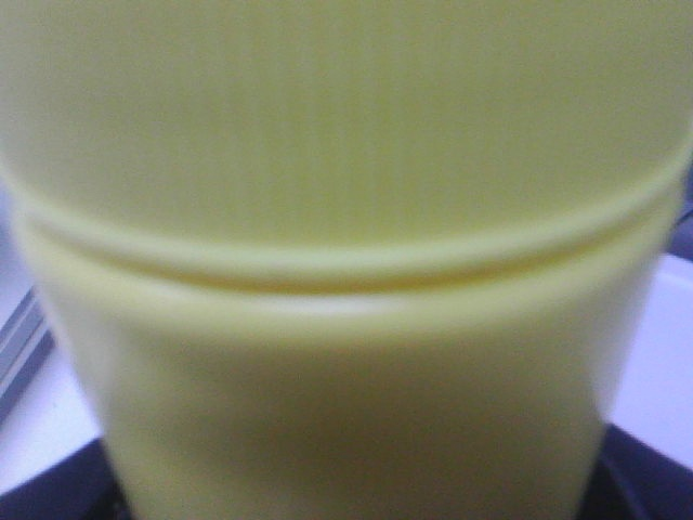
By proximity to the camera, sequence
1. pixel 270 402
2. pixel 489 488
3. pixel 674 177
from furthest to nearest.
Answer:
pixel 674 177 > pixel 489 488 > pixel 270 402

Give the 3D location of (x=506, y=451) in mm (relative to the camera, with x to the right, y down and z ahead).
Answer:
(19, 24, 63)

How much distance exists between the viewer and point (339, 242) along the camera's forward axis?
6.0 centimetres

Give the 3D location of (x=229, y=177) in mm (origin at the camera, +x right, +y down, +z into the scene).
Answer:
(-13, -8, 59)

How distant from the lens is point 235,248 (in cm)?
6.1

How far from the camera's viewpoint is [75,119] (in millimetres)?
60

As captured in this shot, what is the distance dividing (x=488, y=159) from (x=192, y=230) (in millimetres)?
36

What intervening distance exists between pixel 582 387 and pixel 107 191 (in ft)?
0.202

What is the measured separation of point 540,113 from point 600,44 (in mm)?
11

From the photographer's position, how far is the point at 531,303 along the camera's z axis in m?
0.067

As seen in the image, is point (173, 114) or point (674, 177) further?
point (674, 177)

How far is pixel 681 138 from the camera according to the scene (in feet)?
0.311

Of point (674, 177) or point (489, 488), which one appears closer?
point (489, 488)

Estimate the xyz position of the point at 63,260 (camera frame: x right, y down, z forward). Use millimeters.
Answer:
(-35, 2, 68)

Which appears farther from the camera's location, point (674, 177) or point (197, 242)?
point (674, 177)

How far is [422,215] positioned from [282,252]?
0.017 m

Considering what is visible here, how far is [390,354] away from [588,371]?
0.035 meters

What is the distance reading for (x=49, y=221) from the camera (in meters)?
0.067

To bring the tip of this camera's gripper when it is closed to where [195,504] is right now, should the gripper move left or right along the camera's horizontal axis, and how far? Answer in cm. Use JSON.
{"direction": "left", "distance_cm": 2.1}

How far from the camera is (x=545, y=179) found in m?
0.071

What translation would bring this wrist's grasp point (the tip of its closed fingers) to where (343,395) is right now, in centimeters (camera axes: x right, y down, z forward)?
(-0.3, -1.9, -6.9)

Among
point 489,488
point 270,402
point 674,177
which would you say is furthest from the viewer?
point 674,177

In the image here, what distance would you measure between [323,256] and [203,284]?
0.047 ft

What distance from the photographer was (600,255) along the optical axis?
88mm

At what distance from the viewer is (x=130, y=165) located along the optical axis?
0.061m

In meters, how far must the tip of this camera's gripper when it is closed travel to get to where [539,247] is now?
0.059
